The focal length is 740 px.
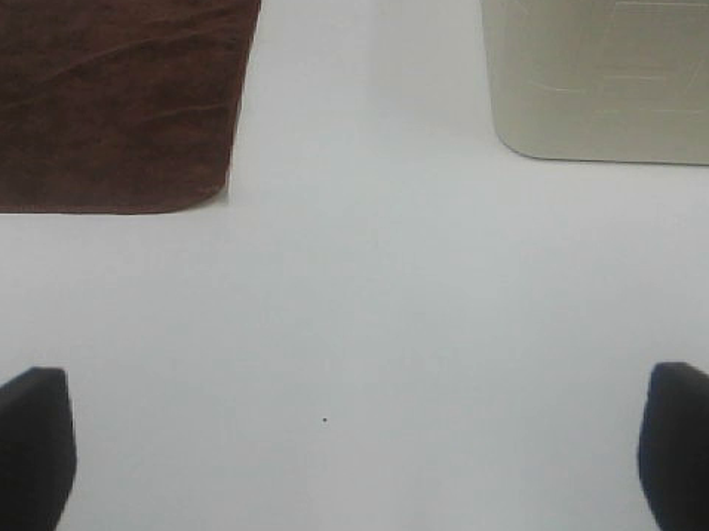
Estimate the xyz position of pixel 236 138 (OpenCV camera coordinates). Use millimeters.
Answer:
(-81, -87, 506)

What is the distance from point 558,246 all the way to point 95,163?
30.3cm

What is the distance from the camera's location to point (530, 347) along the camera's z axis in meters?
0.409

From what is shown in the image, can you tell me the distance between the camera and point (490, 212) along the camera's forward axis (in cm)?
46.7

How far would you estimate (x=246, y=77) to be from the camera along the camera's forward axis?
54.3cm

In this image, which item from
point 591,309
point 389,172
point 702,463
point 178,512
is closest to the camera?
point 702,463

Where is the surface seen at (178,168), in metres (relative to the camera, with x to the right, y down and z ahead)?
(-0.116, -0.064, 0.488)

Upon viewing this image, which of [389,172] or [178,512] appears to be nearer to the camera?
[178,512]

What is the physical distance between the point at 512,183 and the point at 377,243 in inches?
4.02

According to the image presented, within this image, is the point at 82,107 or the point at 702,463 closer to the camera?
the point at 702,463

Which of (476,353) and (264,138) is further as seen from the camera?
(264,138)

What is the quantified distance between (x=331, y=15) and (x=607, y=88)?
0.248 m

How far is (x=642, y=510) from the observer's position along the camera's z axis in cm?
35.8

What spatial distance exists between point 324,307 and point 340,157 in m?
0.120

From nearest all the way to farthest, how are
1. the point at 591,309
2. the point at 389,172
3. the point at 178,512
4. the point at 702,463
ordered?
the point at 702,463, the point at 178,512, the point at 591,309, the point at 389,172

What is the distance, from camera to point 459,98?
0.530 m

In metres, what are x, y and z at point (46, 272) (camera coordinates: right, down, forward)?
(-0.181, 0.004, 0.440)

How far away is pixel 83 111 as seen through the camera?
51.9 centimetres

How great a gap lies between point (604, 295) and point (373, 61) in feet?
0.817

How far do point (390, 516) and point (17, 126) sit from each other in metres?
0.362

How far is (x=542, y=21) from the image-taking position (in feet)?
1.333

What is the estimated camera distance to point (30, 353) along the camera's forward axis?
16.06 inches

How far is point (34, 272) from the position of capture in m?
0.440
